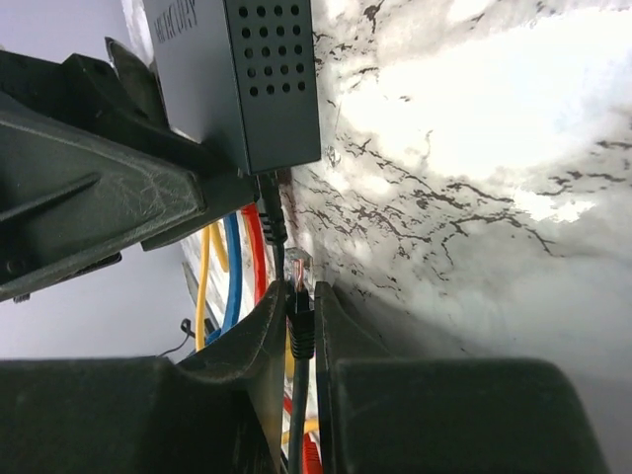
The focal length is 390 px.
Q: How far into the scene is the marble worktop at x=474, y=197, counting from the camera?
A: It's roughly 2.9 inches from the lens.
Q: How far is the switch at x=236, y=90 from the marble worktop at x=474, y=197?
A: Approximately 2.8 inches.
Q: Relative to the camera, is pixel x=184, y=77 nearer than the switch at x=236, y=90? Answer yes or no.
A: no
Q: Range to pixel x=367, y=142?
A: About 4.0 inches.
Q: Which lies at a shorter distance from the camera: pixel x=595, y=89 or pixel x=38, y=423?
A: The nearer one is pixel x=38, y=423.
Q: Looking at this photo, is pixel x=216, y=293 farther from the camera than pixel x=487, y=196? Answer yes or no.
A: yes
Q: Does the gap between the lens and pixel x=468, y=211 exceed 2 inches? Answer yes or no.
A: yes
